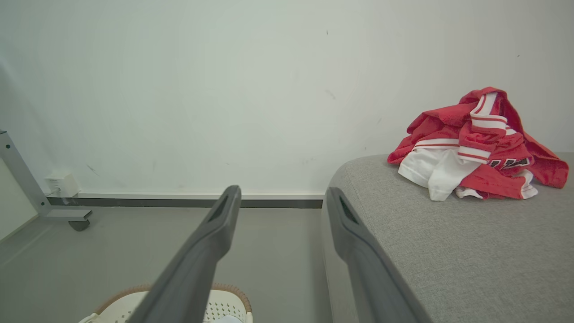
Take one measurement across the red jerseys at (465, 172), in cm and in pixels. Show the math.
Physical size ≈ 16.0 cm
Endpoints: (433, 200), (522, 124)
Size in pixels = √((522 − 433)² + (200 − 124)²) = 117 px
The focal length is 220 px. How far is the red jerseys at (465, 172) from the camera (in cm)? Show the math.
Distance from the camera = focal length × physical size ÷ size in pixels = 220 × 16.0 ÷ 117 = 30.1 cm
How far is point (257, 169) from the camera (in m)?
0.81
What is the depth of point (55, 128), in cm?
75.2
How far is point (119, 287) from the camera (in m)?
0.60
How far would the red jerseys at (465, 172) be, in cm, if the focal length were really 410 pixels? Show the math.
Distance from the camera = focal length × physical size ÷ size in pixels = 410 × 16.0 ÷ 117 = 56.1 cm
